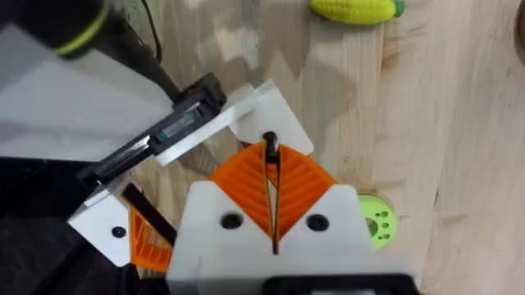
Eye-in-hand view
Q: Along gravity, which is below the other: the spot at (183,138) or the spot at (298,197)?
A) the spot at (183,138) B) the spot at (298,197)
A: A
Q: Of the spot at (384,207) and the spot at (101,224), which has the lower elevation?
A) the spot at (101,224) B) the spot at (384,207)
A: B
